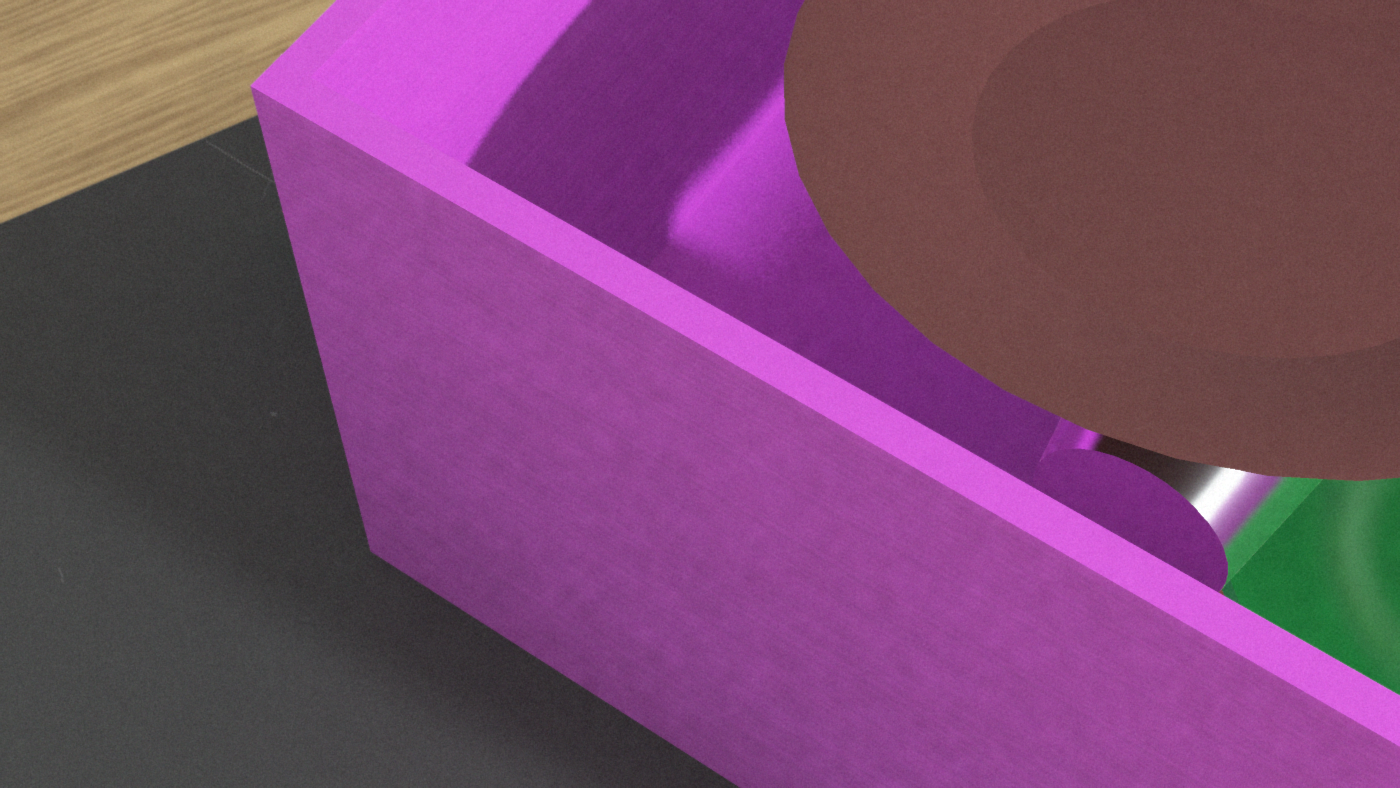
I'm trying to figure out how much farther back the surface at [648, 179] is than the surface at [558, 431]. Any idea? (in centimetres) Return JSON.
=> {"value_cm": 16.3}
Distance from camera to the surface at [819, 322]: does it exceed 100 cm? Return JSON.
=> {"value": false}
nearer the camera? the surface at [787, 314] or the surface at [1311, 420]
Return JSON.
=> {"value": "surface at [1311, 420]"}
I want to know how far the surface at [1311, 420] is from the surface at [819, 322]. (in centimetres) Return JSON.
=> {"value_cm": 25.9}
